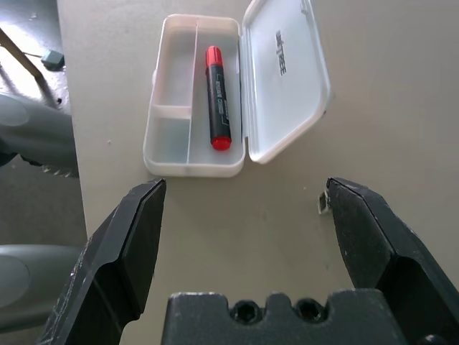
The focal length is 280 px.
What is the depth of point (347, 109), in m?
0.291
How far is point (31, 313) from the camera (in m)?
0.318
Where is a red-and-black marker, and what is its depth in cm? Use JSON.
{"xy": [219, 97], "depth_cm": 26.9}
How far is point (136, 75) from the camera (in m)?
0.298
